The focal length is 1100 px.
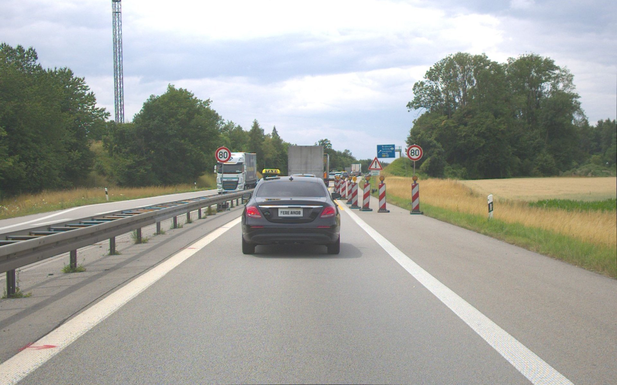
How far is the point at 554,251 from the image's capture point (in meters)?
20.9

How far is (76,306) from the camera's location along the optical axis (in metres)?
12.3

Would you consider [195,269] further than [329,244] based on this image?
No

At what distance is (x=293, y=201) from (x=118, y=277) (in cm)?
422

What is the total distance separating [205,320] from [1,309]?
293 centimetres

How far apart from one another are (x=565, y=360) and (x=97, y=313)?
202 inches

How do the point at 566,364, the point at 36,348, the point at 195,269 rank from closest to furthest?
1. the point at 566,364
2. the point at 36,348
3. the point at 195,269

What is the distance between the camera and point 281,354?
30.0 feet

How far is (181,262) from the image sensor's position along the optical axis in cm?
1832

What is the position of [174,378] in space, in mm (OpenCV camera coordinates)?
(-973, 1389, 8091)

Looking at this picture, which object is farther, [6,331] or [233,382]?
[6,331]

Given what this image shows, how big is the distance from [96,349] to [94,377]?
1295 millimetres

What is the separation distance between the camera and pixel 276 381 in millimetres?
7881

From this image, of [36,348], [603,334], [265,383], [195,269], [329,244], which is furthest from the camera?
[329,244]

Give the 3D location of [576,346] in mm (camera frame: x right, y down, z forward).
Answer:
(2328, 1357, 9471)

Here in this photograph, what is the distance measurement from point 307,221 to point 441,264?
2462mm

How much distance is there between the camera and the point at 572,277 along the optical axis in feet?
52.1

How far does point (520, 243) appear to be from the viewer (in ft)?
76.1

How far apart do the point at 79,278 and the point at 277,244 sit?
4153mm

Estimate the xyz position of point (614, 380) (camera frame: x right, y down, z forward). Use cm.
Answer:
(225, 139, 803)

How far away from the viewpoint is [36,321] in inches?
440

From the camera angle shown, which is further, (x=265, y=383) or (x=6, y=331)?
(x=6, y=331)

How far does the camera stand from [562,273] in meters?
16.5
